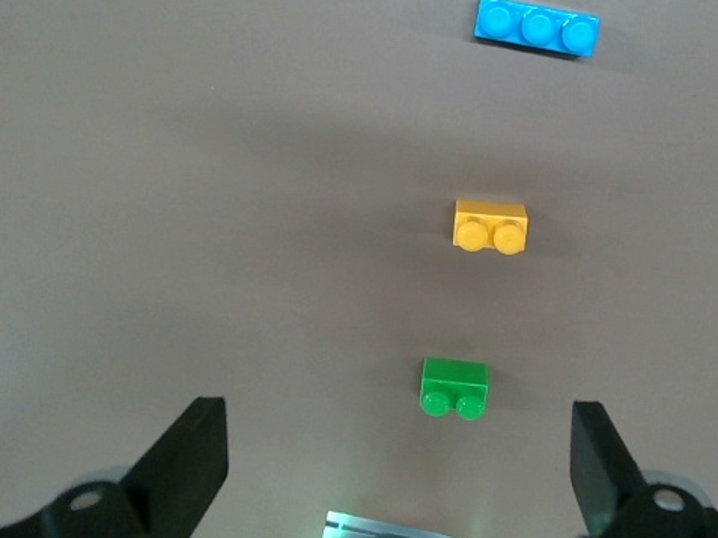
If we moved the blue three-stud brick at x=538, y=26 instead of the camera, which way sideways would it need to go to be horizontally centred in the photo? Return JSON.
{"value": "left"}
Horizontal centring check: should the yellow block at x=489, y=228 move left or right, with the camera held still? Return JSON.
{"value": "left"}
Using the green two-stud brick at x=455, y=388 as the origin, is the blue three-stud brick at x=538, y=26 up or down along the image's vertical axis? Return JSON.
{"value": "up"}
